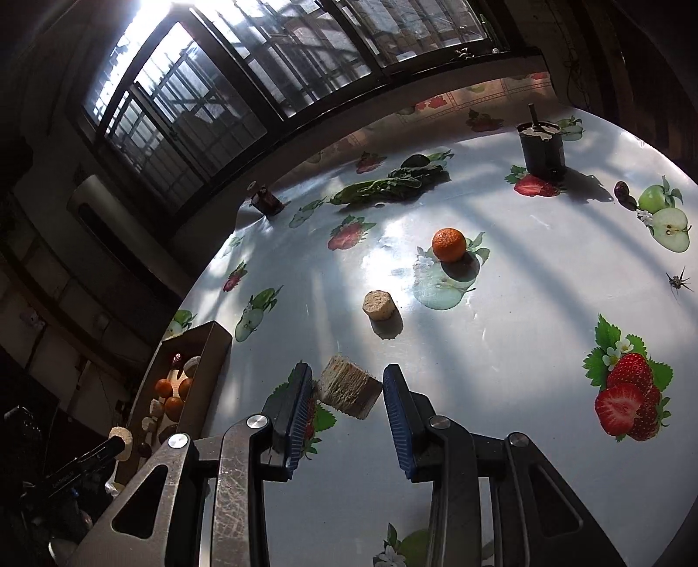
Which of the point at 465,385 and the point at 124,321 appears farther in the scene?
the point at 124,321

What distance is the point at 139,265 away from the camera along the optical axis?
1504 millimetres

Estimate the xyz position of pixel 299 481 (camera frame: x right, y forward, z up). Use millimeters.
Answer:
(-36, 173, -141)

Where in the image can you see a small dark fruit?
(622, 190)

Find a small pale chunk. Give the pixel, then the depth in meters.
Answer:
(380,305), 0.225 meters

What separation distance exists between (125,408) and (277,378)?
6.291 ft

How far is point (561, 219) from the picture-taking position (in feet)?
0.62

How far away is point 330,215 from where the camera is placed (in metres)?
0.45

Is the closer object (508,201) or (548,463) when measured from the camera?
(548,463)

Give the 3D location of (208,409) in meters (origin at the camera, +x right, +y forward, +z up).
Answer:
(-0.172, 0.286, -0.137)

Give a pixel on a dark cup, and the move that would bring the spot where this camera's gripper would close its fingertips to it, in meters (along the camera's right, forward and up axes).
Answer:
[541, 151], offset (0.225, 0.080, 0.209)

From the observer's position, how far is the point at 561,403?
11.5cm

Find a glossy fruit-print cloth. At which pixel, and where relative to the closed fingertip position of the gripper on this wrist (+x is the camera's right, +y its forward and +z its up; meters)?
[524, 327], offset (0.127, 0.031, 0.017)

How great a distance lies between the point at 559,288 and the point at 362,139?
0.53m

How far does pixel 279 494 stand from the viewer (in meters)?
0.17

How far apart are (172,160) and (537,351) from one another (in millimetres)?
2190

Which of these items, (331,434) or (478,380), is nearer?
(478,380)

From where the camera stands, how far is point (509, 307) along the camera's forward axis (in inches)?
6.94

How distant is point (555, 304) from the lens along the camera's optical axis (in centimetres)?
15.3

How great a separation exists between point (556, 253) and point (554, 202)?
0.269ft

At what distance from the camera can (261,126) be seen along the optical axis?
1.25m
